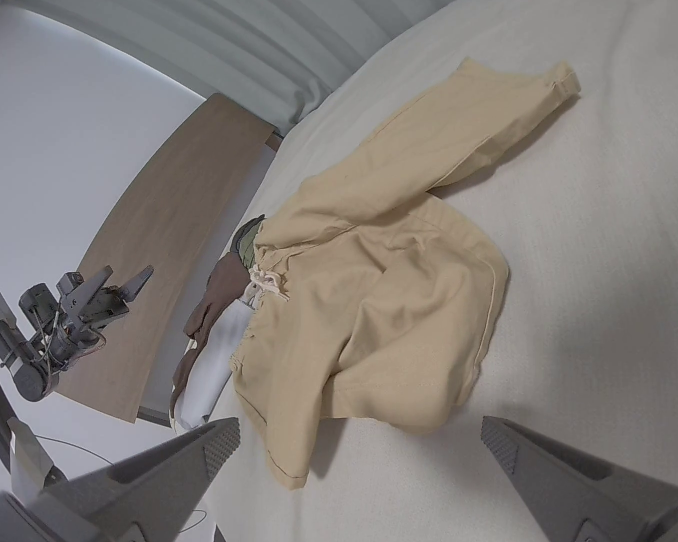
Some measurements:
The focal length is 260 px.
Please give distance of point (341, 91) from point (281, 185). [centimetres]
Somewhere around 49.9 cm.
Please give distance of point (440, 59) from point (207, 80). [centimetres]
Somewhere around 123.8 cm.
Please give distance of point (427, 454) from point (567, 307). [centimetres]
Somewhere around 10.6 cm.
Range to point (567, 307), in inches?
Around 3.8 in.
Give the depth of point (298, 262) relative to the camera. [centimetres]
About 32.4 cm.
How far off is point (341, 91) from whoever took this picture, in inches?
That's 35.7 in.
